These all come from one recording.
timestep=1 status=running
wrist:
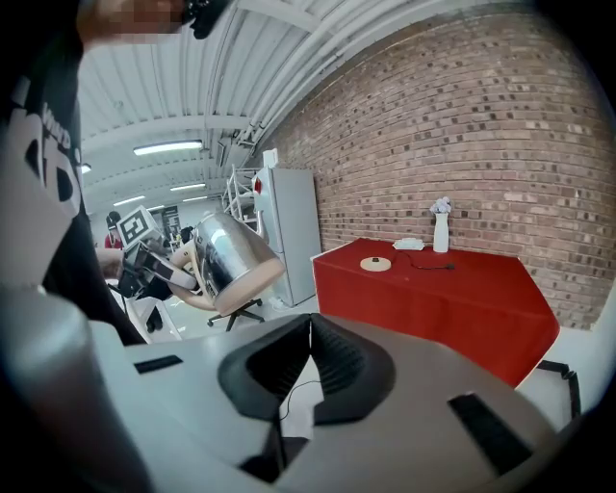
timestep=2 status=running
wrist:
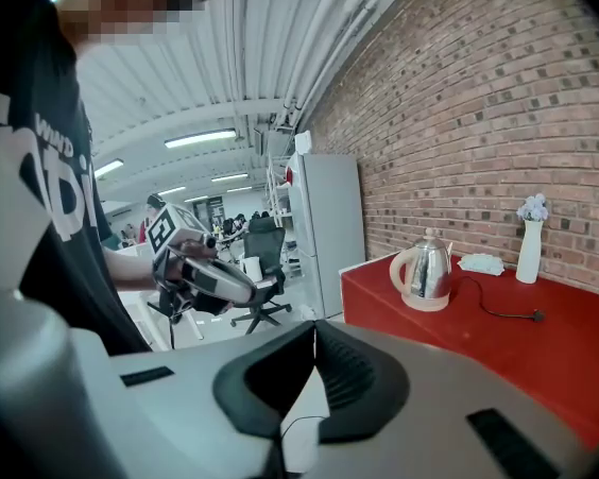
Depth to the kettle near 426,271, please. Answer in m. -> 0.37 m
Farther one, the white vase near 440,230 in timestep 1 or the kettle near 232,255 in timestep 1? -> The white vase
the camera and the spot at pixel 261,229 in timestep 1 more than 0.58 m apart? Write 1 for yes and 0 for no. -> 0
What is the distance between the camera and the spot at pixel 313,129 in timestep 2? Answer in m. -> 2.21 m
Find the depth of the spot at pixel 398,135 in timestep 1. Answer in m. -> 0.82 m
